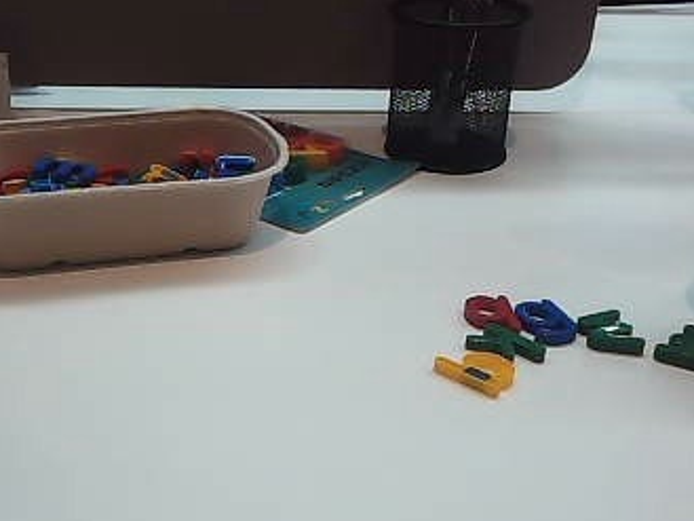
### The spot at (x=351, y=81) — depth? Use a full sentence.
The distance from the camera to the spot at (x=351, y=81) is 0.716 m.

### What is the true 3D distance from the spot at (x=157, y=53) to the spot at (x=171, y=330)? Use a full sentence.
The direct distance between the spot at (x=157, y=53) and the spot at (x=171, y=330) works out to 0.316 m.

### What distance is the spot at (x=157, y=53) from the camera at? Use a full sentence.
In camera coordinates, the spot at (x=157, y=53) has a depth of 0.693 m.

### Depth to the spot at (x=199, y=340), please. Use a full sentence.
Along the camera's viewing axis, the spot at (x=199, y=340) is 0.435 m out.

### What's the distance to the spot at (x=98, y=140) from the camera position? Use a full sentence.
The camera is separated from the spot at (x=98, y=140) by 0.553 m.

### Measure the spot at (x=195, y=83) to the spot at (x=98, y=140), straight line. Use a full sentence.
The distance from the spot at (x=195, y=83) to the spot at (x=98, y=140) is 0.168 m.

